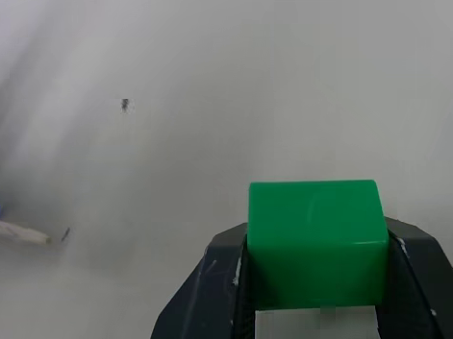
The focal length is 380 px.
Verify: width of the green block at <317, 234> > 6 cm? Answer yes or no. no
